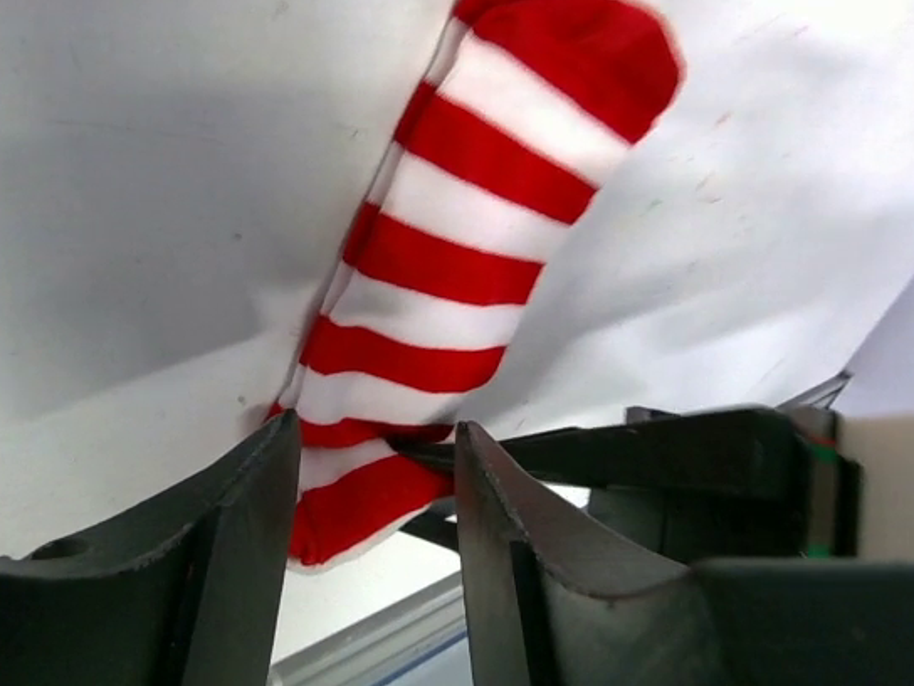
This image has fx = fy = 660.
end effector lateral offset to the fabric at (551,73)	right: 0.04 meters
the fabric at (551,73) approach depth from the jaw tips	0.07 meters
